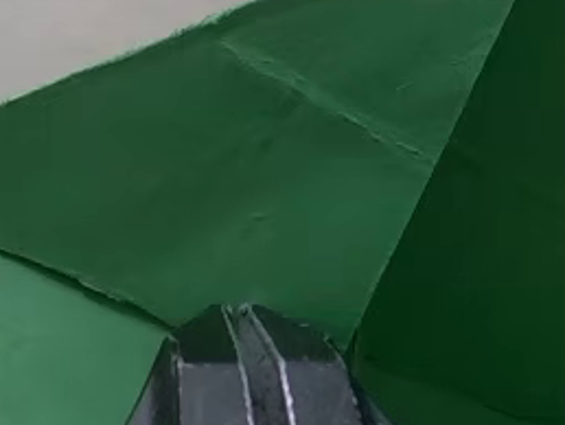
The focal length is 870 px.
**Question:** Which one is less deep in the scene, point (281, 386) or point (517, 7)? Answer in JSON.
**Answer:** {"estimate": "point (281, 386)"}

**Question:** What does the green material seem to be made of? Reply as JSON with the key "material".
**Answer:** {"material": "paper"}

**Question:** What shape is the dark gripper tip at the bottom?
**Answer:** It is blocky and angular, narrowing toward the top.

**Question:** Depth estimate for point (327, 281), please. [centimetres] Roughly is fine. Answer in JSON.
**Answer:** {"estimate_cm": 11}

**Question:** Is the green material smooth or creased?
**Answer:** Creased

**Question:** What depth would a depth sensor at the camera report for the paper at (347, 196)? [centimetres] Roughly is fine. Answer in JSON.
**Answer:** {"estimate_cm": 11}

**Question:** depth from camera for point (51, 156)
[centimetres] Roughly is fine. Answer in JSON.
**Answer:** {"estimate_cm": 11}

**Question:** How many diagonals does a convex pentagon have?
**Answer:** A convex pentagon has five diagonals.

